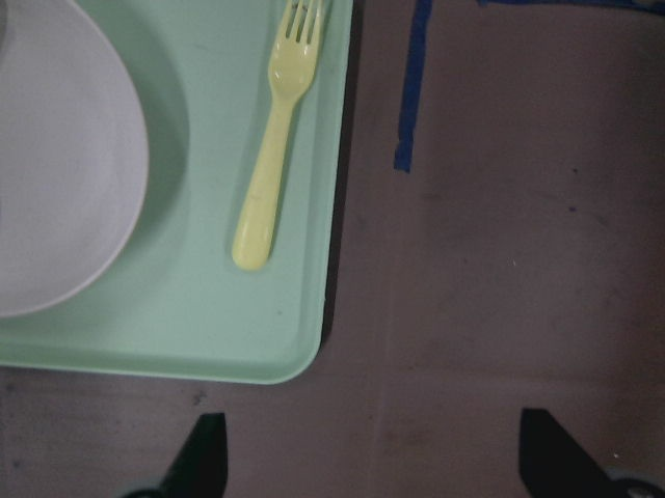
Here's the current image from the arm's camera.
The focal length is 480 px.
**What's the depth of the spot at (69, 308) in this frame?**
That's 0.308 metres.

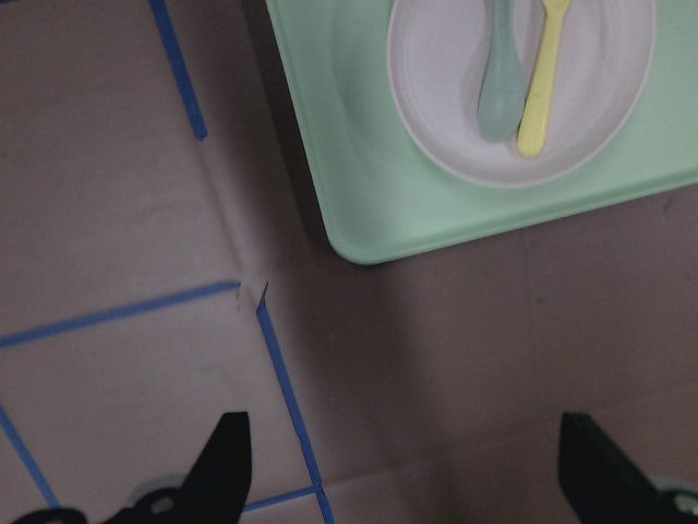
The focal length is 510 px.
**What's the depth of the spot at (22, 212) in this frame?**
That's 0.376 metres.

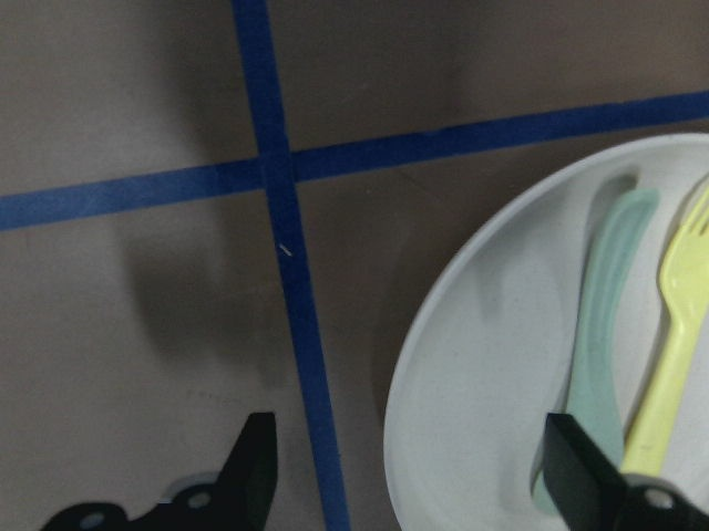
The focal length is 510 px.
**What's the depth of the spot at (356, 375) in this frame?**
That's 0.199 metres.

